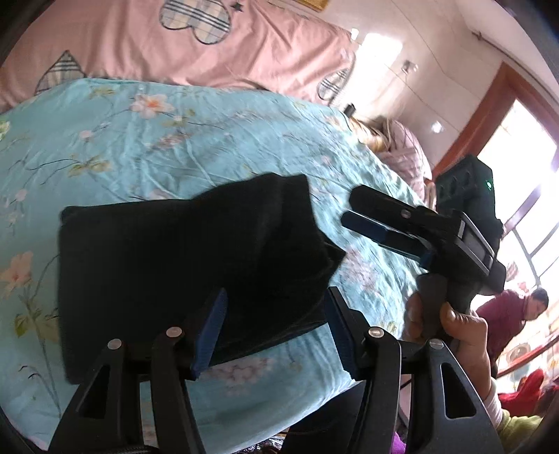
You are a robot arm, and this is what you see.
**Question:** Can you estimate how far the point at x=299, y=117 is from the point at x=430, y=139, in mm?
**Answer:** 1546

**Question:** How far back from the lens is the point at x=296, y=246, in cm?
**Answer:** 16.1

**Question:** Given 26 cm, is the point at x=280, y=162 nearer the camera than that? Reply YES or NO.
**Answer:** NO.

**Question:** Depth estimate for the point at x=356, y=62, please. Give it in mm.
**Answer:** 684

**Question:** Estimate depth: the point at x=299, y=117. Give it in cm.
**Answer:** 58.0

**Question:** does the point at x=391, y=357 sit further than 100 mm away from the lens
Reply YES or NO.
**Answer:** NO.

